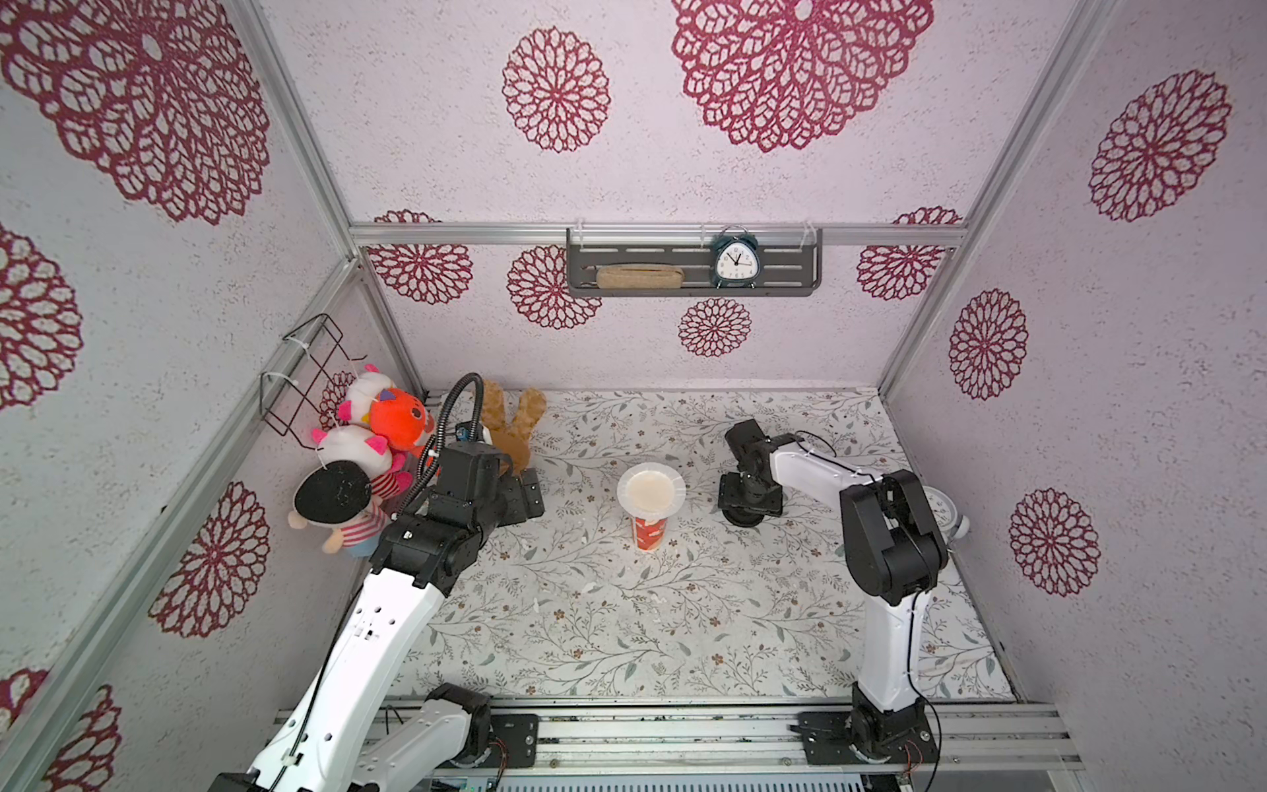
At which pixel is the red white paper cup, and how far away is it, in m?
(649, 535), 0.899 m
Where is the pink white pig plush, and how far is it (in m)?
(383, 466), 0.889 m
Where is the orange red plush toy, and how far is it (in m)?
(393, 412), 0.888 m
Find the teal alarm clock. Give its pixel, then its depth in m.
(736, 261), 0.914 m
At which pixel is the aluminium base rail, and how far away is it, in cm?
(969, 736), 77.2 cm
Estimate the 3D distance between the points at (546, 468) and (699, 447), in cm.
35.3
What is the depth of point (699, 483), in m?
1.07
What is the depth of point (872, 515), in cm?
55.3
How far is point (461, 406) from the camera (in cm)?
121.5
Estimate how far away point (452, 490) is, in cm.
53.0
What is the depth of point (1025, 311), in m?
0.85
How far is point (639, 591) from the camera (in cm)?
91.3
